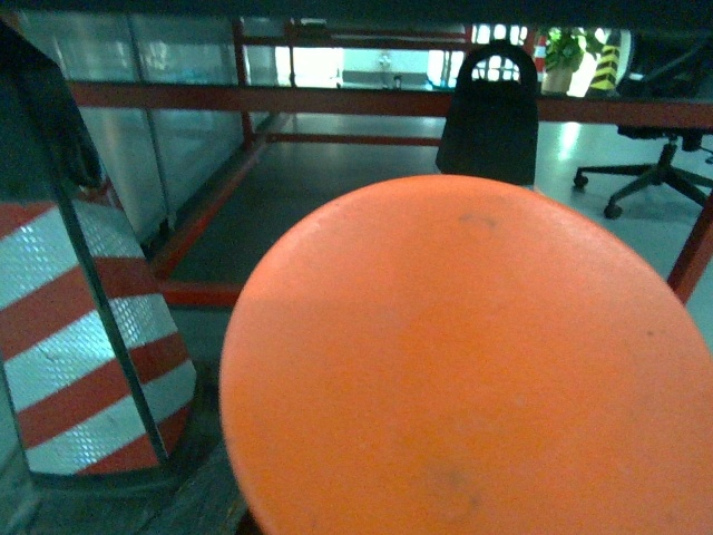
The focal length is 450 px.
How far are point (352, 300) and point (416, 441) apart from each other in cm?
2.5

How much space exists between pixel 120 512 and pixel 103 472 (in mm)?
65

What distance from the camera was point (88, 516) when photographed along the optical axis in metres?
0.644

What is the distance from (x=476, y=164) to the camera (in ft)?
1.808

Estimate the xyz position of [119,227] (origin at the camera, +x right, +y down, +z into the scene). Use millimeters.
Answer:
(-321, -64, 589)

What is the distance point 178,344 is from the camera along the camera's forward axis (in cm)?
74.6

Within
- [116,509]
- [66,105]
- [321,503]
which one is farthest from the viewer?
[116,509]

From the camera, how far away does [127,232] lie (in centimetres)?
61.0

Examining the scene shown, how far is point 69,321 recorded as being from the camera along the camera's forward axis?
1.790ft

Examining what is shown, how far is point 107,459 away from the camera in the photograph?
0.641 meters

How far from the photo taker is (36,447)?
0.625 m

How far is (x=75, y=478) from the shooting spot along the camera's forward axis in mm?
649

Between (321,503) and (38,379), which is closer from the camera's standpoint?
(321,503)

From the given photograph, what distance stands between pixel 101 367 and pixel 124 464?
0.169 meters

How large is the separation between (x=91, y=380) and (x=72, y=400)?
0.044 m

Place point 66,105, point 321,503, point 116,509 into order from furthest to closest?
point 116,509 > point 66,105 > point 321,503

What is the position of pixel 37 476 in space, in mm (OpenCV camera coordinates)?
(-474, 291, 650)

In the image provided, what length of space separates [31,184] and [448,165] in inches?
18.62

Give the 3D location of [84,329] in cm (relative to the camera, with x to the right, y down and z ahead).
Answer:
(-34.6, 6.5, 55.3)

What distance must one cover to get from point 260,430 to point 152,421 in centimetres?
66.3

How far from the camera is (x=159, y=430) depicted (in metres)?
0.653

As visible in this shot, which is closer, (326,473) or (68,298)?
(326,473)

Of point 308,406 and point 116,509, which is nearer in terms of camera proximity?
point 308,406
